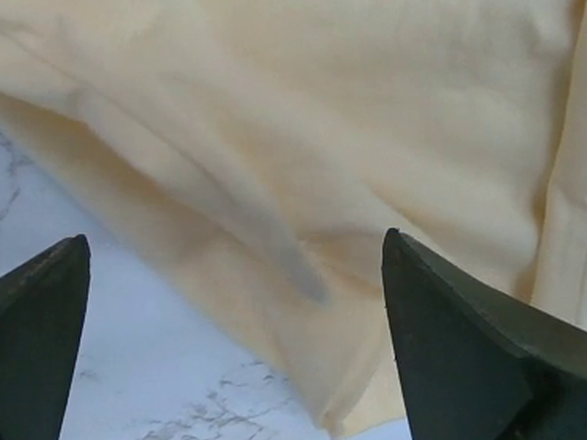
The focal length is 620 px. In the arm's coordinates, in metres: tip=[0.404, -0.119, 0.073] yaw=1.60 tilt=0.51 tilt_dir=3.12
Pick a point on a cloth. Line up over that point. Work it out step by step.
Cloth: pixel (285, 25)
Going straight down, the gripper lands at: (231, 193)
Error right in the picture: about 0.018 m
Error up in the picture: about 0.044 m
Picture right, in the arm's axes = (cos(yaw), sin(yaw)) = (cos(1.60), sin(1.60)) = (-0.029, 1.000)
Picture up, in the arm's axes = (-sin(yaw), cos(yaw)) = (-1.000, -0.029)
Move = error right * picture right + error up * picture up = 0.018 * (-0.029, 1.000) + 0.044 * (-1.000, -0.029) = (-0.045, 0.017) m
New position = tip + move = (0.404, -0.119) + (-0.045, 0.017) = (0.359, -0.102) m
Distance to move = sqrt((-0.045)^2 + 0.017^2) = 0.048 m
Lined up to begin with (within 0.02 m)? 0.048 >= 0.02, so no
